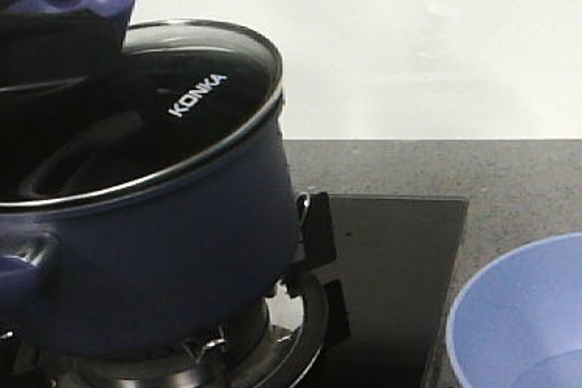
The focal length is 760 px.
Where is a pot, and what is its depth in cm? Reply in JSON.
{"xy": [121, 219], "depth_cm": 30.5}
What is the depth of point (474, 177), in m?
0.575
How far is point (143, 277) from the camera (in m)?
0.323
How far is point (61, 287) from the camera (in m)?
0.322
